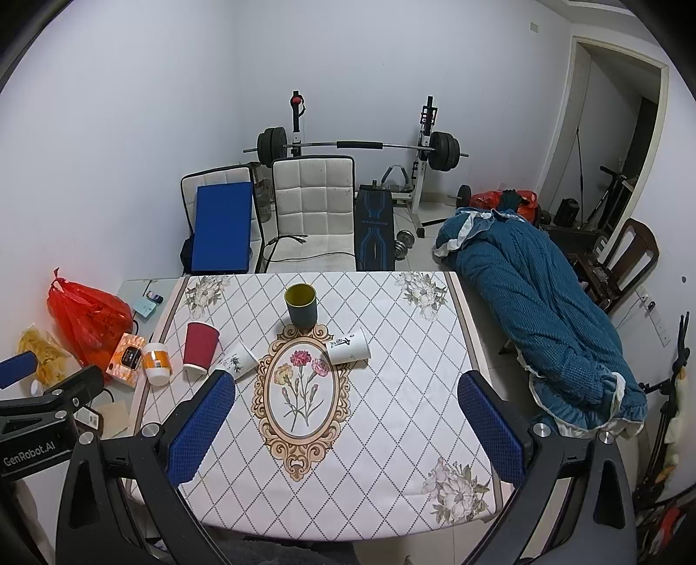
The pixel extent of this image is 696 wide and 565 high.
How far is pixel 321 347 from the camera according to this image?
2.059ft

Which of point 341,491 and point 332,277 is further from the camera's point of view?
point 332,277

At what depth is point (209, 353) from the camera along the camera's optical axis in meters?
0.567

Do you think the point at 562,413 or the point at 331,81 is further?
the point at 331,81

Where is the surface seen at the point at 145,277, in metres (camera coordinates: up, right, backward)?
(0.079, -0.854, -0.916)

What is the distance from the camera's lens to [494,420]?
0.077 meters

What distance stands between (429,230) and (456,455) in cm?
197.6

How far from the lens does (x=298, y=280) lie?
765 mm

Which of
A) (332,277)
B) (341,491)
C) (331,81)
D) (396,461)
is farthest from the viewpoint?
(331,81)

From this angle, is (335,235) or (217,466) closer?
(217,466)

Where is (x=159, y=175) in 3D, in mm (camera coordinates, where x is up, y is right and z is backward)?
(544, -841, -912)

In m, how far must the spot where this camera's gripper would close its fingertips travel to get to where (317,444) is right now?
0.441

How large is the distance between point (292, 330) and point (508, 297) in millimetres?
1134

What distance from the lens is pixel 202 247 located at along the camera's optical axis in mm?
1139

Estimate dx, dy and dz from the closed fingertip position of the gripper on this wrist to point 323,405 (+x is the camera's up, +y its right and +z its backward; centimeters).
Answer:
(-19.5, -4.7, -40.6)

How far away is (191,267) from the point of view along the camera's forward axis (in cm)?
119.8

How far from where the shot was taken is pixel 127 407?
0.482m

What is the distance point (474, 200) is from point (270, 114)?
6.182ft

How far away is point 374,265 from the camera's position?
1677 millimetres

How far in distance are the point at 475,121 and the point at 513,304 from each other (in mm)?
1673

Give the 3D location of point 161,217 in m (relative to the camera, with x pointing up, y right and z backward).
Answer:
(0.360, -0.847, -0.988)

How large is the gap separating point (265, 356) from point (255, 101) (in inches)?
79.88

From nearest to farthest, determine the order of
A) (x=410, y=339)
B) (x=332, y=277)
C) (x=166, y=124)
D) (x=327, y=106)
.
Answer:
(x=410, y=339) < (x=332, y=277) < (x=166, y=124) < (x=327, y=106)

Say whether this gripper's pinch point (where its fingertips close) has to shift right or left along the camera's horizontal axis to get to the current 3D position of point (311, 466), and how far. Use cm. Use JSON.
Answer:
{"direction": "left", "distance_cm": 6.8}

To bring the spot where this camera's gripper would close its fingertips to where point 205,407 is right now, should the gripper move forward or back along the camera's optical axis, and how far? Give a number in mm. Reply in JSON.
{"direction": "back", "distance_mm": 43}

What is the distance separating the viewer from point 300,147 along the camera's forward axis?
1775 millimetres

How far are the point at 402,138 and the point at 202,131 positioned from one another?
1562mm
